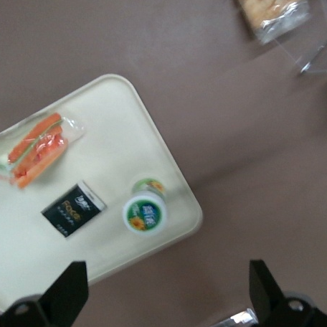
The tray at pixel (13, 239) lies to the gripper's left.
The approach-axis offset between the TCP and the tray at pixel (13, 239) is 27.0 centimeters.
